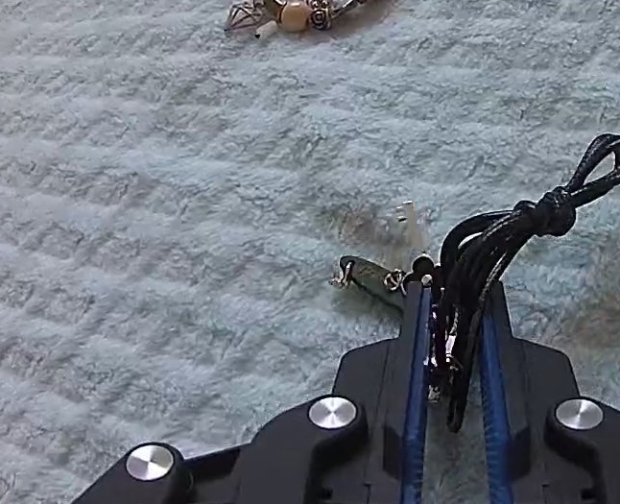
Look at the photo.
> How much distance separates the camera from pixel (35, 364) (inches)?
Roughly 5.8 in.
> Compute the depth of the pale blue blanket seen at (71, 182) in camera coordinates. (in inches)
Its depth is about 6.7 in.
